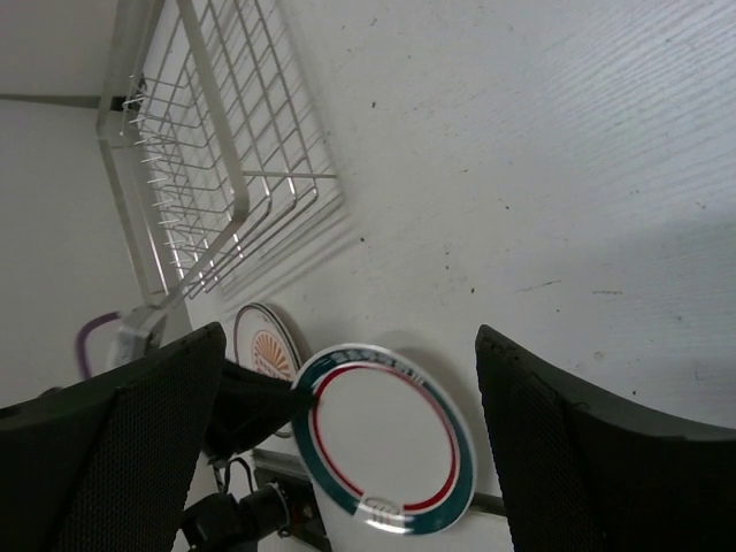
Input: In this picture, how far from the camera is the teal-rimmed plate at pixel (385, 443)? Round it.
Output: 42 cm
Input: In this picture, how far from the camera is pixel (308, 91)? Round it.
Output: 44 cm
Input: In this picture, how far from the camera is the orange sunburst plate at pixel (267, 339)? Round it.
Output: 60 cm
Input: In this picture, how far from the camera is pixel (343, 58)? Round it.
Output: 39 cm
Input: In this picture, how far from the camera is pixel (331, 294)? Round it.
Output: 48 cm
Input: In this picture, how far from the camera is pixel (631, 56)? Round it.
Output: 23 cm
